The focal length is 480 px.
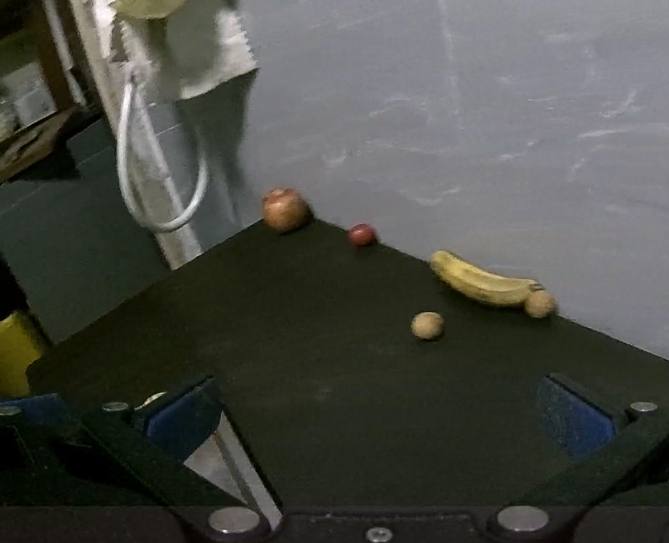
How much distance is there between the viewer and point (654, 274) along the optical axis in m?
0.346

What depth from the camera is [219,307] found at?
595 millimetres

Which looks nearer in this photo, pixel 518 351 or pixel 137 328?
pixel 518 351

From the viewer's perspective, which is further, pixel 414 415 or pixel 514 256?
pixel 514 256

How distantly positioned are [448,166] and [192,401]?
41.0cm

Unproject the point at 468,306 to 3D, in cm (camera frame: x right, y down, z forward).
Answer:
(13.7, 3.6, 49.6)

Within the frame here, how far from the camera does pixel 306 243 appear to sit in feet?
2.206

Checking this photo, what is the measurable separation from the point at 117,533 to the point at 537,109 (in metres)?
0.396

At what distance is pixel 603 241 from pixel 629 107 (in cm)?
12.4

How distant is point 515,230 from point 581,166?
0.349ft

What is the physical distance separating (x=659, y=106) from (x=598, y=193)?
0.096 meters

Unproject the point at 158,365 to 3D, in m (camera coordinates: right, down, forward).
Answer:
(-0.202, 0.108, 0.531)

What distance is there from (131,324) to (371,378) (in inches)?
13.55

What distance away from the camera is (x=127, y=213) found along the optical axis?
126.2 cm

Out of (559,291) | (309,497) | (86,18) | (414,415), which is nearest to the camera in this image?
(309,497)

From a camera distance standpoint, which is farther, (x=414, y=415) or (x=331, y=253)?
(x=331, y=253)

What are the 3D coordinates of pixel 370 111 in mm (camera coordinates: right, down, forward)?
(38, -174, 517)

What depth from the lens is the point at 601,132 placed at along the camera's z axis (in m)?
0.323

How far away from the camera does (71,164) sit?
1.111m

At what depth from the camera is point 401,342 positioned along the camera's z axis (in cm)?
47.9

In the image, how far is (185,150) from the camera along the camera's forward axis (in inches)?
35.37

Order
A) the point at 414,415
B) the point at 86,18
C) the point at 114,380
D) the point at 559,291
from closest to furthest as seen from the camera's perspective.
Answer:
the point at 414,415, the point at 559,291, the point at 114,380, the point at 86,18

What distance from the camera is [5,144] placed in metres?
1.635
